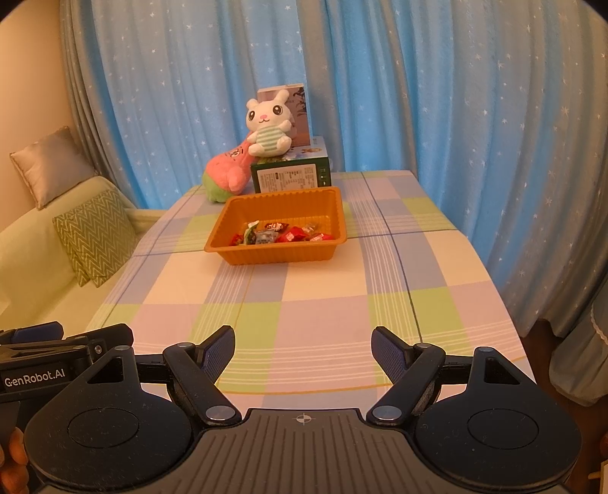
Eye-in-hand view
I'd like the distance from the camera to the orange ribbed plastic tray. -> 0.678 metres
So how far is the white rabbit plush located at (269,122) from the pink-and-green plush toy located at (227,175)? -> 0.200 metres
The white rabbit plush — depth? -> 0.673 metres
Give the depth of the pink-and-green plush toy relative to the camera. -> 0.774 metres
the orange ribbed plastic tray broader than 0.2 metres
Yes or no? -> Yes
